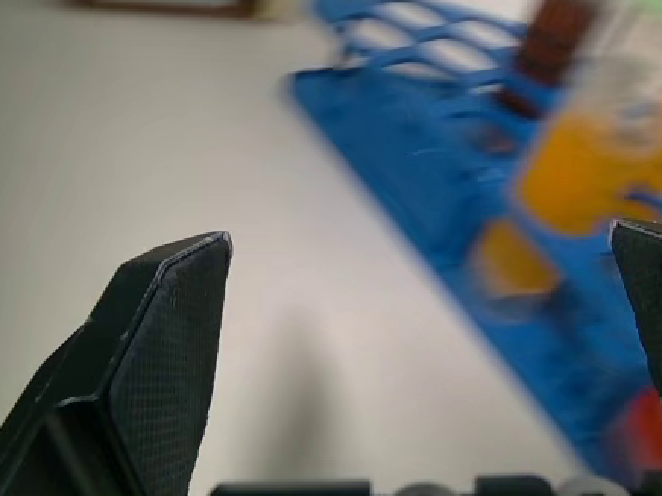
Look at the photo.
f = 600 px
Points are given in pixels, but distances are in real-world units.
* **Euclidean distance the point at 316,493 to the point at 356,132:** 0.188 m
* **camera depth of the point at 316,493:** 0.052 m
* **the point at 618,29–the point at 140,8 distance:** 0.218 m
